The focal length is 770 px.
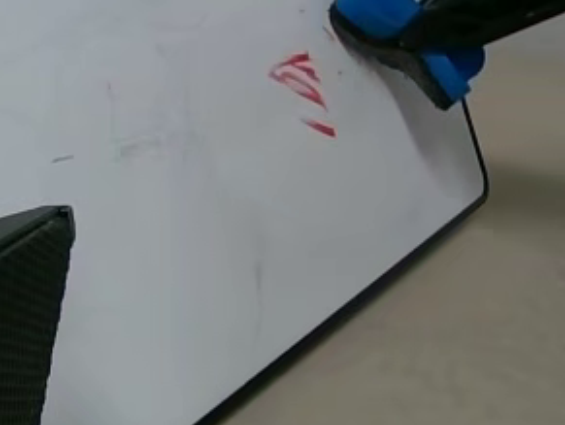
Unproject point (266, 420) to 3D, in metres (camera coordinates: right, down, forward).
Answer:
(-0.005, 0.058, 0.218)

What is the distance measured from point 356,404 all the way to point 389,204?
3.68 inches

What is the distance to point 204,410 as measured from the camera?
0.208 metres

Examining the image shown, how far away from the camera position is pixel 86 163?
0.191 m

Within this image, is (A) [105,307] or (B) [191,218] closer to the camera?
(A) [105,307]

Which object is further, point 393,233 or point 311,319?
point 393,233

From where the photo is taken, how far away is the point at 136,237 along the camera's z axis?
0.200 m

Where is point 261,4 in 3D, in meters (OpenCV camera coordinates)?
(-0.007, -0.071, 0.257)

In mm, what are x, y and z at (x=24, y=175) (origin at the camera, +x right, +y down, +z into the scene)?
(-61, -9, 178)

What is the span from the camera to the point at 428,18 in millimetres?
289

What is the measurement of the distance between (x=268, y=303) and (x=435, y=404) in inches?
2.25

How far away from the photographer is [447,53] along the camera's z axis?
0.296 metres

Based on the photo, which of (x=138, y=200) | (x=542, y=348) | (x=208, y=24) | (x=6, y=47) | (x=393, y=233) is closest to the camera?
(x=6, y=47)

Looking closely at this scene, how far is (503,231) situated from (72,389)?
231 millimetres

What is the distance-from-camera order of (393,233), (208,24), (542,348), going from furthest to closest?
(393,233) > (542,348) > (208,24)

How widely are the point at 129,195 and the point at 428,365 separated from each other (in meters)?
0.112

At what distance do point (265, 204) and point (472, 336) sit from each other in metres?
0.087

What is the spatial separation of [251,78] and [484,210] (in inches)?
6.69

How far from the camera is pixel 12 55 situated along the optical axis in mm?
179

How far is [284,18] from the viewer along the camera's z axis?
0.872ft

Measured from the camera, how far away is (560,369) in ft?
0.830

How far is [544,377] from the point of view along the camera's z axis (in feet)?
0.816

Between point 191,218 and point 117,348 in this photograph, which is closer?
point 117,348
